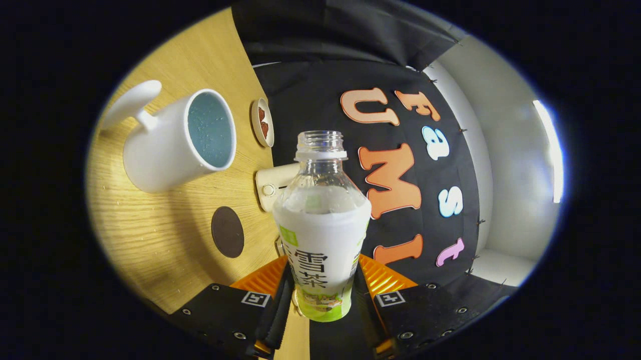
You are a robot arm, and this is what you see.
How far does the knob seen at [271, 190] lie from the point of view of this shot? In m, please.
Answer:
approx. 0.355 metres
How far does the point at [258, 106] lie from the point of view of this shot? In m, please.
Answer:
approx. 0.420 metres
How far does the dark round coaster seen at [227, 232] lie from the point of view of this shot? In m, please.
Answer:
approx. 0.199 metres
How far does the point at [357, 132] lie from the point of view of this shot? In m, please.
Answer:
approx. 0.666 metres
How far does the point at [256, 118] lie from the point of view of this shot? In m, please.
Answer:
approx. 0.392 metres
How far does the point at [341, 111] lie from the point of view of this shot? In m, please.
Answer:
approx. 0.669 metres
